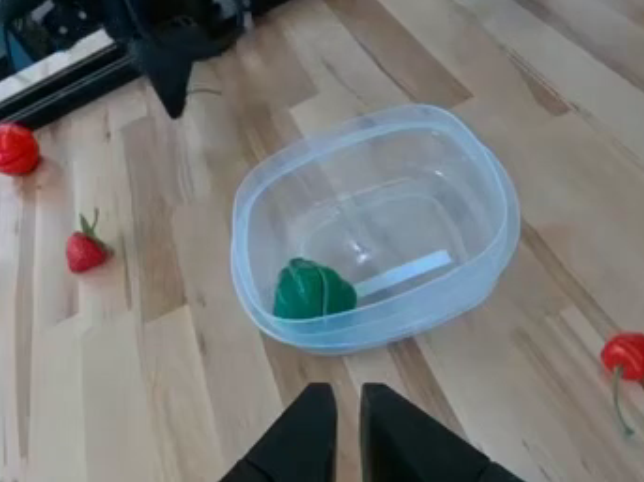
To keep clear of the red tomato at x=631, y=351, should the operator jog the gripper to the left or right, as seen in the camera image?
Left

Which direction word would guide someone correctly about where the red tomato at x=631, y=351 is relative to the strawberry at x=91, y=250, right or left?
Right

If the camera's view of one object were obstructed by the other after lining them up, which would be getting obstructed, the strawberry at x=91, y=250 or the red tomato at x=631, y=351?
The strawberry

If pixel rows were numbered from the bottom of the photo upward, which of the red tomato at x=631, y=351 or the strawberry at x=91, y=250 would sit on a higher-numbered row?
The strawberry

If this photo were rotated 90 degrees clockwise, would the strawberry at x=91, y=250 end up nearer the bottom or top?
Top

